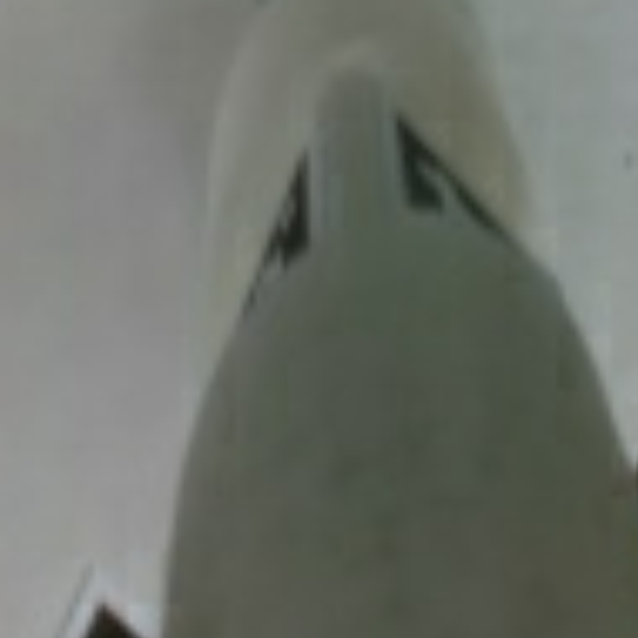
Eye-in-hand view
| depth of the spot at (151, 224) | 15.2 centimetres |
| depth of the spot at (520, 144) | 15.2 centimetres |
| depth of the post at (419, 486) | 6.7 centimetres |
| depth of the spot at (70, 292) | 15.4 centimetres |
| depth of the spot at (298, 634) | 6.3 centimetres |
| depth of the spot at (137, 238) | 15.2 centimetres |
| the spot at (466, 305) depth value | 8.2 centimetres |
